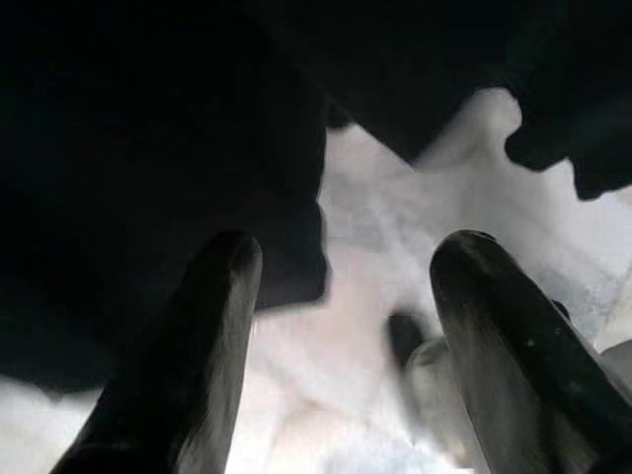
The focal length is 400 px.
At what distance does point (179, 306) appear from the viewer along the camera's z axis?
67 mm

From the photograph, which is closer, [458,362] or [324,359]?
[458,362]

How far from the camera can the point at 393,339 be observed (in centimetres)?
60.1

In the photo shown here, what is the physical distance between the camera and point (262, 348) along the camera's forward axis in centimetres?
61.0

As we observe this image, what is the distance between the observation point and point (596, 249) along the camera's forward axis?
61.2 centimetres

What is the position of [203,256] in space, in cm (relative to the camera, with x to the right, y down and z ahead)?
(-2.4, 0.4, 8.5)

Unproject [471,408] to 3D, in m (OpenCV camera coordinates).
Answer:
(0.032, 0.035, 0.081)

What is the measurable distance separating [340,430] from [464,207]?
38.9 centimetres

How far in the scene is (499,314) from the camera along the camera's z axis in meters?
0.068

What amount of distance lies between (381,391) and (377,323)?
10.0 centimetres

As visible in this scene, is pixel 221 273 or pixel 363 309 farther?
pixel 363 309

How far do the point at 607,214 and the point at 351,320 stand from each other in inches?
17.21

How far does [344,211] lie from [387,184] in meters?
0.082

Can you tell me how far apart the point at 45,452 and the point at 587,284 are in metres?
0.872

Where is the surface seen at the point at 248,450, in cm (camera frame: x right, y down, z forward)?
(-9.9, 31.7, 59.6)

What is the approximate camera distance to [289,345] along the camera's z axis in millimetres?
608

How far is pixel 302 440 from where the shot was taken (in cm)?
59.3

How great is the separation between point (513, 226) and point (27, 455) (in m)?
0.831

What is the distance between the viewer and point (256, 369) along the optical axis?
0.607 metres

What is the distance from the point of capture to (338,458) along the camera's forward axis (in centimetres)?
58.7

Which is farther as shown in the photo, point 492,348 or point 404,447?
point 404,447
